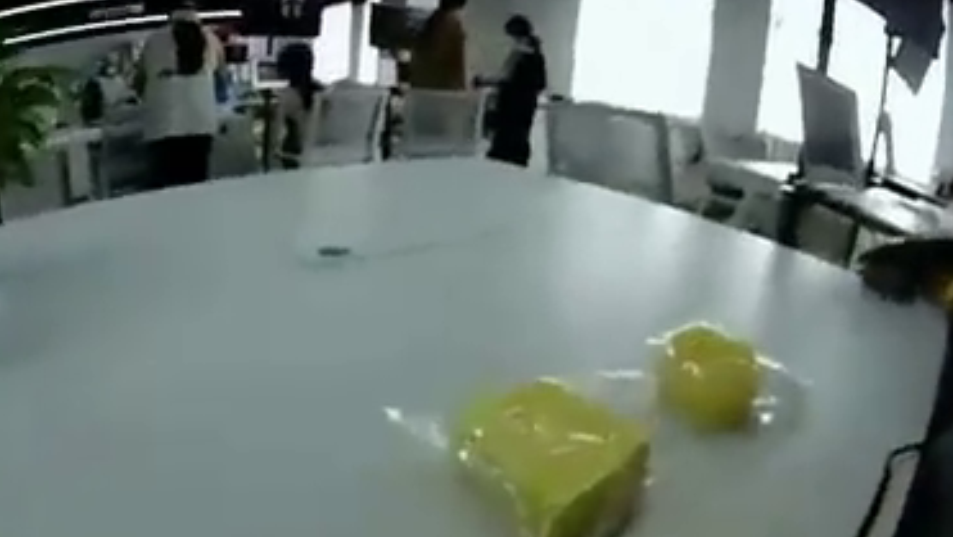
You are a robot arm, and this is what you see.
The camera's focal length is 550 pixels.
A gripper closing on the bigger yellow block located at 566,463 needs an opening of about 3.8 inches.
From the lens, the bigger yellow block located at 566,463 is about 9.9 inches away.
